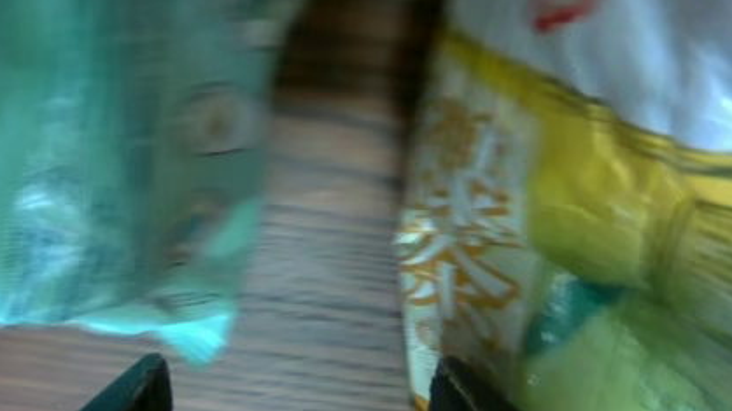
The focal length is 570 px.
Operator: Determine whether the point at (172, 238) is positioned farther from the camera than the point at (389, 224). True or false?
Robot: False
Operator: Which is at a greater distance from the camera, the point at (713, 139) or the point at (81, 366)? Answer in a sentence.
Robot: I'd go with the point at (81, 366).
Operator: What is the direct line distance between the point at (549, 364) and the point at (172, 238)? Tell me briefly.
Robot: About 0.068 m, straight-line.
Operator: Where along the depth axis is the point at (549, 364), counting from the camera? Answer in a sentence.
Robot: That's 0.104 m.
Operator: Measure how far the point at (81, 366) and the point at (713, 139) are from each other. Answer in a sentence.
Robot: That's roughly 0.130 m.
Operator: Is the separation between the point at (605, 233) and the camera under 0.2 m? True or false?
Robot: True
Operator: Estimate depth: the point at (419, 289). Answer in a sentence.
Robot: I'd say 0.109 m.
